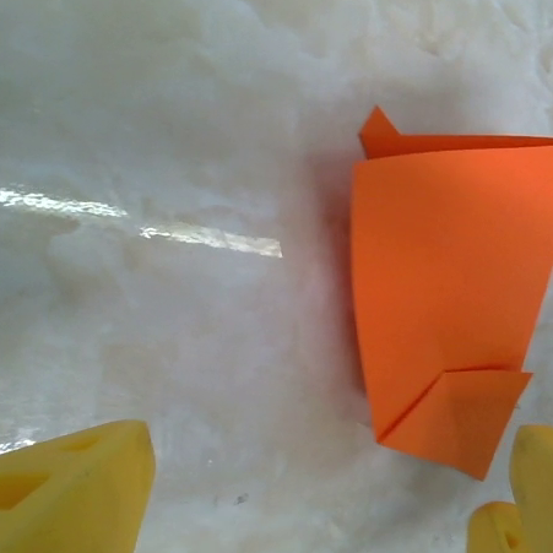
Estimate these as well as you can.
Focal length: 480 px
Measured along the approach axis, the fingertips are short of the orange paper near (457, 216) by 71 mm.
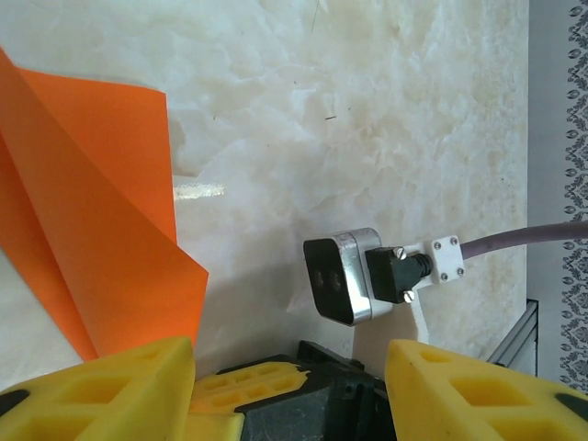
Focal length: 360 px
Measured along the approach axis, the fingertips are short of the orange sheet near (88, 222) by 46 mm.
